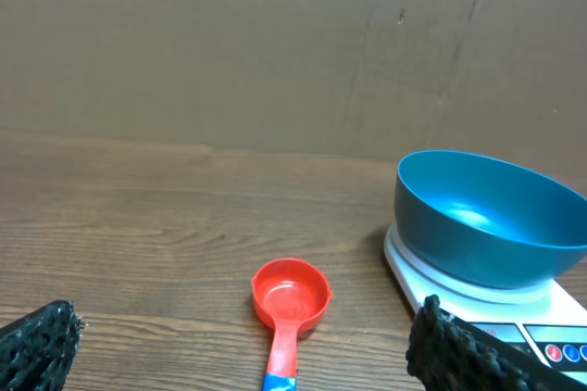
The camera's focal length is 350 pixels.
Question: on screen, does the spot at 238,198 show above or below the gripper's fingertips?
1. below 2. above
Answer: 2. above

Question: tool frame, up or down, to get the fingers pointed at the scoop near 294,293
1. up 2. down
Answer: 2. down

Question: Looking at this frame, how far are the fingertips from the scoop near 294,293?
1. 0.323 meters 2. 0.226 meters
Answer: 2. 0.226 meters

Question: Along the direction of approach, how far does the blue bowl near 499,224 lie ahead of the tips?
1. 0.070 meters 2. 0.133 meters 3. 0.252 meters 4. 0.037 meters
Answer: 3. 0.252 meters

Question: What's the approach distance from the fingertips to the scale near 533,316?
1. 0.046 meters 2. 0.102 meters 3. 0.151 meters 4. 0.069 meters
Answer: 3. 0.151 meters

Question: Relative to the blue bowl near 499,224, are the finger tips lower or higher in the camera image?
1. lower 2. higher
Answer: 1. lower

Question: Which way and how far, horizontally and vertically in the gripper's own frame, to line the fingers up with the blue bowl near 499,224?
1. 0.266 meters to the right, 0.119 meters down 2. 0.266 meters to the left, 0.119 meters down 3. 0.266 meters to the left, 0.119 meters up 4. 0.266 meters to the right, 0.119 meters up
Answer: 1. 0.266 meters to the right, 0.119 meters down

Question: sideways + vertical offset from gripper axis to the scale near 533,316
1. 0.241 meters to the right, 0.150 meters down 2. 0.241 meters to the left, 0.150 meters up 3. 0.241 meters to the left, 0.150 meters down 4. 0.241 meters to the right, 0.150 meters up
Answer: 1. 0.241 meters to the right, 0.150 meters down

